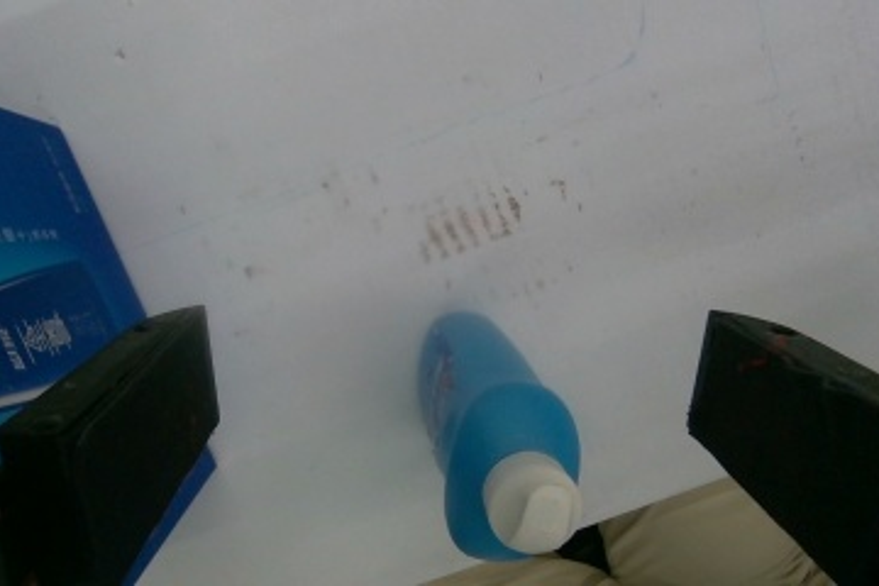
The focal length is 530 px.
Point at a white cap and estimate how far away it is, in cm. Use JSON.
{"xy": [533, 494], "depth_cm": 16.9}
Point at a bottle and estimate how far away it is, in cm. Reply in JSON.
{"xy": [499, 421], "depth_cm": 19.9}
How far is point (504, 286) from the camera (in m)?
0.36
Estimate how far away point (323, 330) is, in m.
0.36
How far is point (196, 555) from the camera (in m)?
0.37
